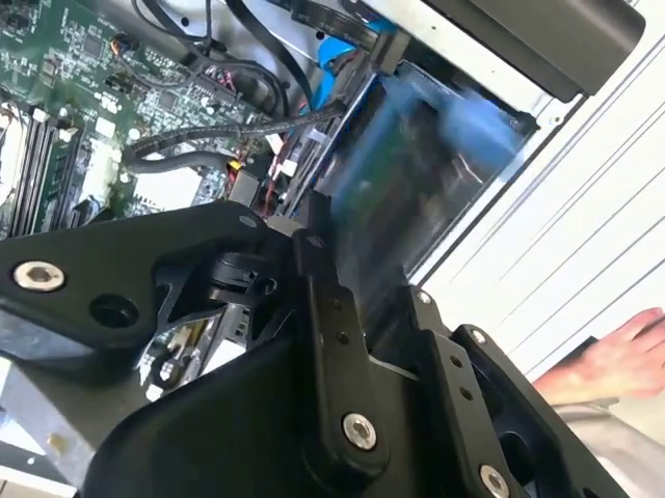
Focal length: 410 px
Quick one: depth of the point at column 360, row 465?
A) 2.4 centimetres B) 6.0 centimetres C) 3.8 centimetres
=> B) 6.0 centimetres
Please give distance of the point at column 507, row 340 from the point at column 190, row 174.
A) 63.4 centimetres B) 196.2 centimetres C) 111.6 centimetres D) 36.1 centimetres
=> D) 36.1 centimetres
In this image, which is closer: the point at column 507, row 340 or the point at column 400, row 361?
A) the point at column 400, row 361 B) the point at column 507, row 340
=> A) the point at column 400, row 361
Find the depth of the point at column 610, row 258.
A) 22.1 centimetres B) 114.8 centimetres C) 66.3 centimetres D) 38.2 centimetres
=> D) 38.2 centimetres
Quick check: how far is the point at column 132, row 227 from the point at column 400, row 361?
A) 4.3 centimetres B) 7.3 centimetres
=> B) 7.3 centimetres
Measure how far the point at column 610, row 258 and the point at column 419, row 301 are from each other.
A) 21.5 centimetres B) 58.6 centimetres C) 13.0 centimetres D) 35.5 centimetres
=> D) 35.5 centimetres
